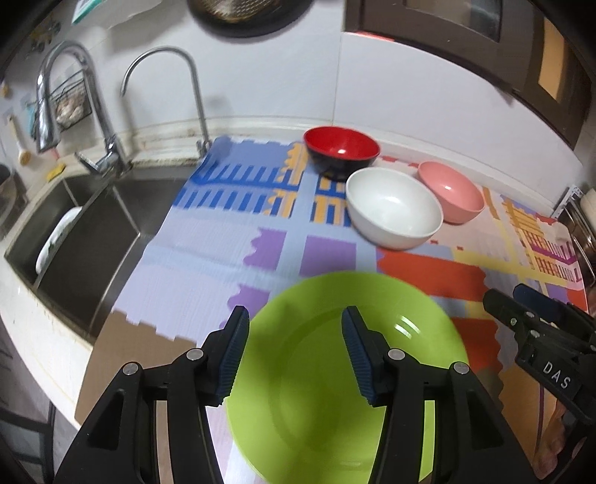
How much more distant than the round lime-green plate seen at (335,379) is the surface at (171,285) in centimetres? Answer: 5.8 cm
Estimate how far from the lens the surface at (244,124) is. I need it in centimetres. Answer: 39.9 cm
From the camera's point of view, is the surface at (398,68) more than 14 cm away? Return a boolean. Answer: true
does the surface at (379,218) exceed 19 cm in distance from the camera
Return a boolean. Answer: true
Estimate how far from the lens the surface at (156,156) is. I need it in centimetres. Answer: 42.3 cm
What's the depth of the surface at (306,124) in this frame in centimetres? Answer: 38.8 cm
